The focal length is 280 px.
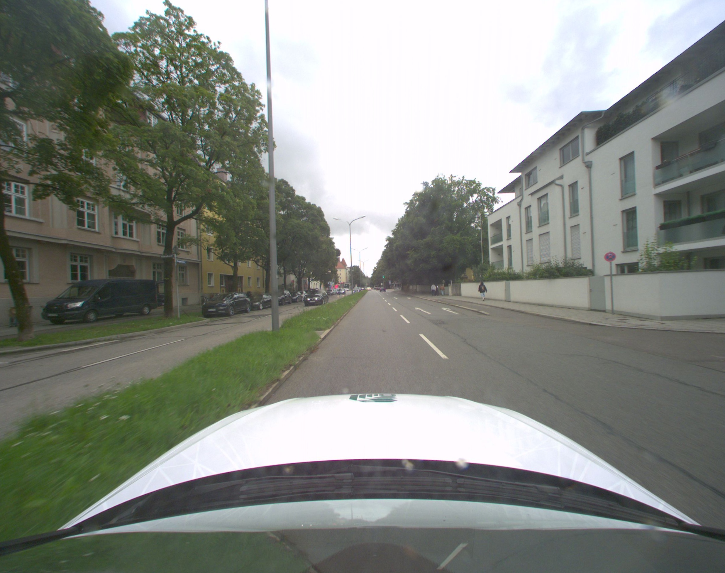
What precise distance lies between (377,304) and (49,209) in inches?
875

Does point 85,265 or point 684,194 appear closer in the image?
point 684,194

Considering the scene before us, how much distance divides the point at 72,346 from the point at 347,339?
32.4 feet

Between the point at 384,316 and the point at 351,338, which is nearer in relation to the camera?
the point at 351,338

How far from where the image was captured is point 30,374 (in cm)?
610

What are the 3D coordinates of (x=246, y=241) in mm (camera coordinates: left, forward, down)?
(10627, 26504, -4053)

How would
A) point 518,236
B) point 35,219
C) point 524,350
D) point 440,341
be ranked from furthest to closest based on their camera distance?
point 518,236 > point 35,219 > point 440,341 > point 524,350

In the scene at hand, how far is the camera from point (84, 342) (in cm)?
1054

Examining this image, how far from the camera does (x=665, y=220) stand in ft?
45.3

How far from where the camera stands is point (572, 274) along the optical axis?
15.3 meters

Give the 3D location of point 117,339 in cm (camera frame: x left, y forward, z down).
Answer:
(944, 1123, 202)

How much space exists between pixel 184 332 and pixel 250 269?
3591 centimetres

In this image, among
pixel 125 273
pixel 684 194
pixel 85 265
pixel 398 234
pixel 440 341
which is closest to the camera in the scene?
pixel 440 341

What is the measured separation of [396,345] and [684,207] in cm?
1686

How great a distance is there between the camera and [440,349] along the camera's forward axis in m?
6.82

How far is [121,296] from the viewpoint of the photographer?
59.0ft

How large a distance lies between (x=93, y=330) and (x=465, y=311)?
19.6 m

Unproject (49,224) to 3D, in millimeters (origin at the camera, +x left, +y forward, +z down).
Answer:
(18981, 17747, -3708)

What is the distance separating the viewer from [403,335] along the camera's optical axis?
28.6 ft

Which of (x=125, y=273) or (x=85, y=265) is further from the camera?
(x=125, y=273)

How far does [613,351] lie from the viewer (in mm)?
6196

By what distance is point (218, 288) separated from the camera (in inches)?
1437

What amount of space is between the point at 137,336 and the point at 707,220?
23841 mm
